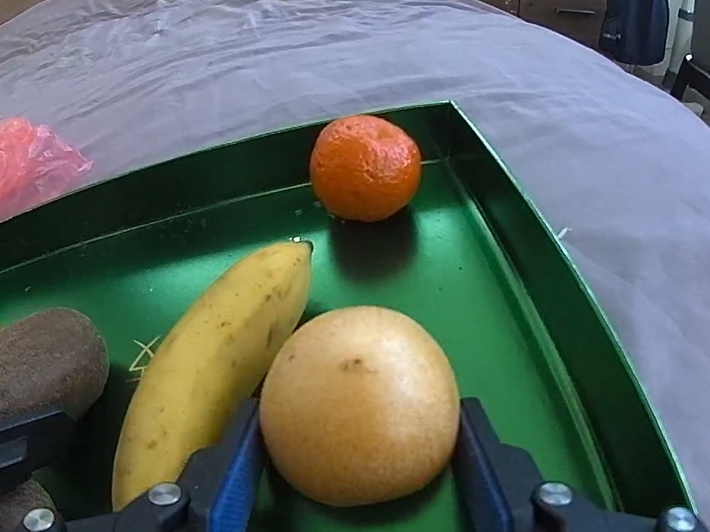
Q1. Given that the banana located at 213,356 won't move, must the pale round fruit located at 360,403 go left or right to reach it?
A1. left

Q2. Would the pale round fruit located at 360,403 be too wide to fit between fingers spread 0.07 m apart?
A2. no

